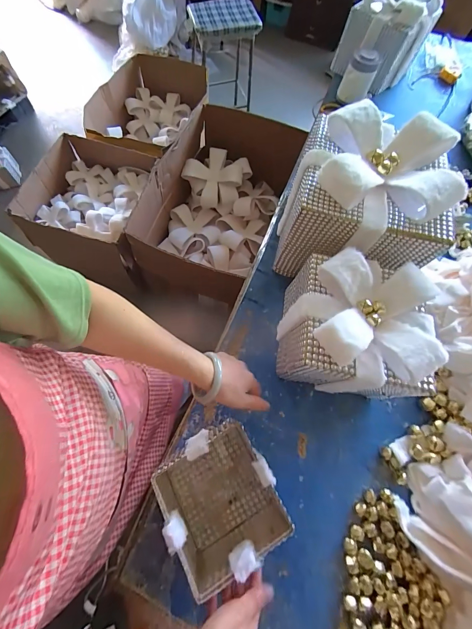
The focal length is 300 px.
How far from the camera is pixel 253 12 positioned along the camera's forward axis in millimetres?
1461

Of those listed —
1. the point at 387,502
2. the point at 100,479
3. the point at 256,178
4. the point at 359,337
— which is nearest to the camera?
the point at 100,479

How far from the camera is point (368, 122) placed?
573mm

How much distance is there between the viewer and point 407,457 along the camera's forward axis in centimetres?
71.4

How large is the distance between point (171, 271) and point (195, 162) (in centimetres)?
59.0

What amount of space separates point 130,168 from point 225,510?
1.30 m

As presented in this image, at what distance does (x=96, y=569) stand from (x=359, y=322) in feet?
1.93

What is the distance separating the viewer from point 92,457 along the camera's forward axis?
39.4cm

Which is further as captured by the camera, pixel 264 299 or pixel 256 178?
pixel 256 178

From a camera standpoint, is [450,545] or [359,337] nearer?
[359,337]

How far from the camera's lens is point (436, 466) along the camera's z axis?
713mm

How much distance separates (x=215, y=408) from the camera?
0.69m

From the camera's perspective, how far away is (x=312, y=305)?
0.55 meters

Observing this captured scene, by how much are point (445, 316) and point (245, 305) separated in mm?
447

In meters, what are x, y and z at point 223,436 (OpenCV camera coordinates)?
(-0.033, 0.225, 0.677)

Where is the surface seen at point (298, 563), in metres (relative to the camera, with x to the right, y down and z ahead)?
(0.103, 0.419, 0.658)

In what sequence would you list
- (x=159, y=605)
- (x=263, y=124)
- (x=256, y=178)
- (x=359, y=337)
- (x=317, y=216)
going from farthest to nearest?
(x=256, y=178) → (x=263, y=124) → (x=159, y=605) → (x=317, y=216) → (x=359, y=337)

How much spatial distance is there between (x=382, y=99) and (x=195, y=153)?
853mm

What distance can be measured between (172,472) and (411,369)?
1.537 feet

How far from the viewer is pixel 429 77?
1.25 m

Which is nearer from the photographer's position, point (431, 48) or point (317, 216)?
point (317, 216)

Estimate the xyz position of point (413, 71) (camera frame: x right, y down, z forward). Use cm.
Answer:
(78.8, -110.2, 122.9)

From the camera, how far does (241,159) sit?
1.32 metres
